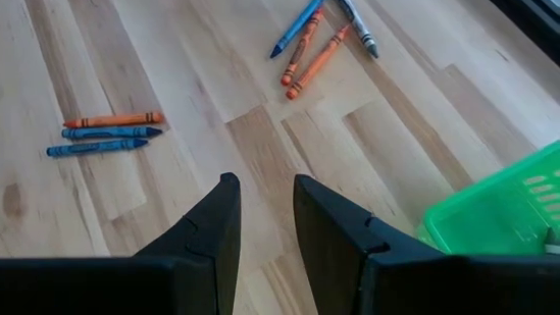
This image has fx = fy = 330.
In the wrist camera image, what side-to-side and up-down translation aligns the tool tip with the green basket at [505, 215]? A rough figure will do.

19 cm right and 9 cm down

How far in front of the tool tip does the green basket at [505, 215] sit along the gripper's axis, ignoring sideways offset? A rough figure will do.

approx. 11 cm

